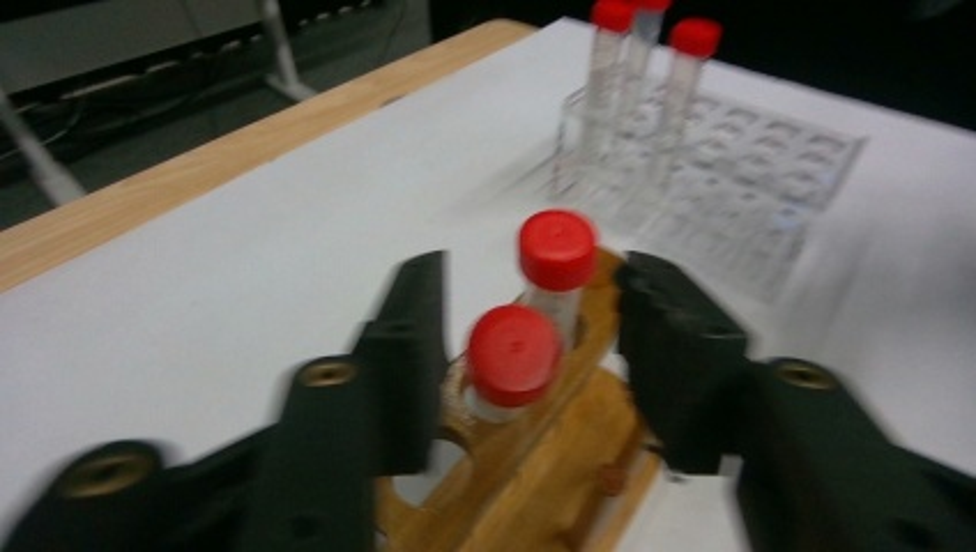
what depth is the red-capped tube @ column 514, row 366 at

104 millimetres

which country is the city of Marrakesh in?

Marrakesh is in Morocco.

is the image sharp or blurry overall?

It's fairly soft and blurry, especially on the gripper fingers and the background.

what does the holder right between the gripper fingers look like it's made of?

It looks like it's made of wood.

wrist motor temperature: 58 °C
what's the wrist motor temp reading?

58 °C

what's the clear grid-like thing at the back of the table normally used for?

It's a rack normally used for holding test tubes upright.

